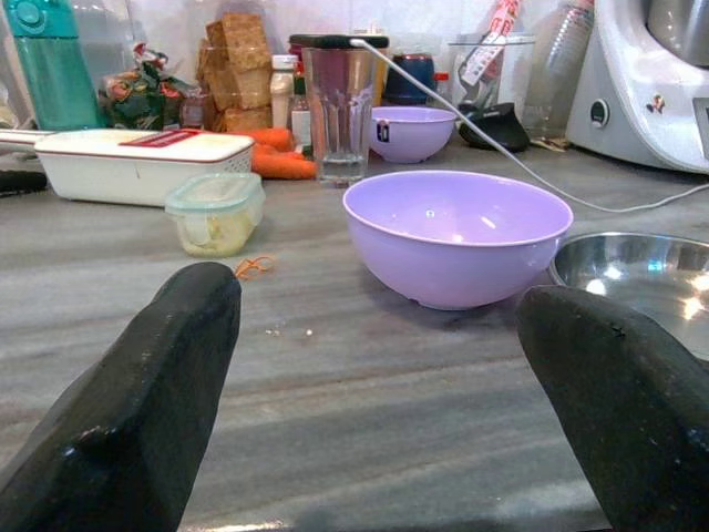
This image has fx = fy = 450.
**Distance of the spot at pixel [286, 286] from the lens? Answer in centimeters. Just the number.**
30.7

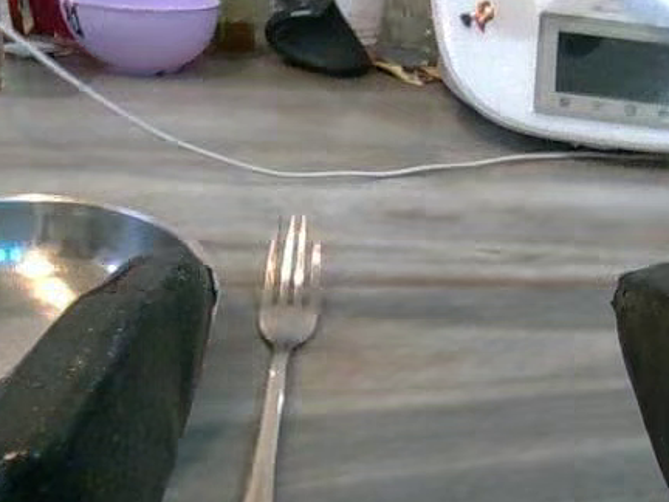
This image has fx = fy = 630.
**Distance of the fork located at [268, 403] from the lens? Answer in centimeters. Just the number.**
21.4

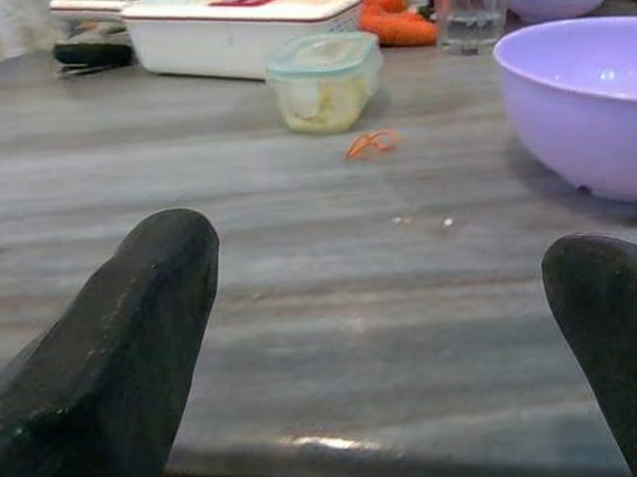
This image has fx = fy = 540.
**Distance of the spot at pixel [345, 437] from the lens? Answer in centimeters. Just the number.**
15.4

